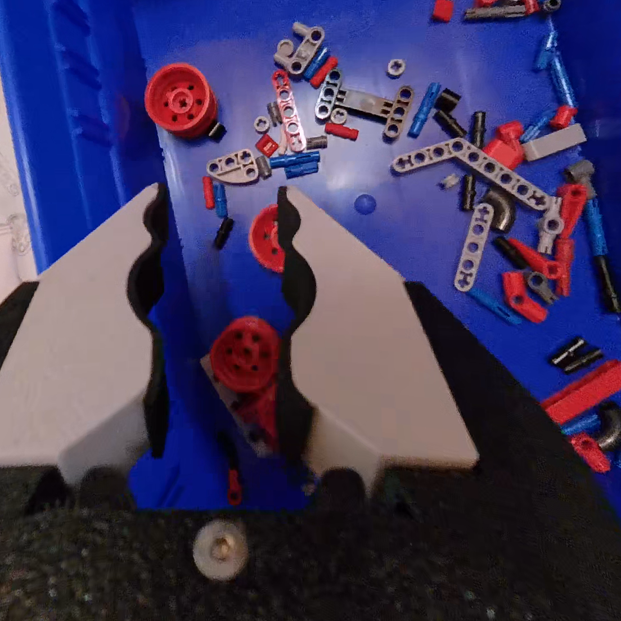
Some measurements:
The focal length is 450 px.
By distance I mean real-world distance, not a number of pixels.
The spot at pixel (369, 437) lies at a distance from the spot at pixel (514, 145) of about 17.7 centimeters.
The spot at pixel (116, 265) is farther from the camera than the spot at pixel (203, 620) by 4.4 centimeters.
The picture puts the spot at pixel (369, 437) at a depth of 7.2 centimeters.
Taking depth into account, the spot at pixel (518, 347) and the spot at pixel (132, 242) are 18.3 centimeters apart.
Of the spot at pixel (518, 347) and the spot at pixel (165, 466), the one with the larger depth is the spot at pixel (518, 347).
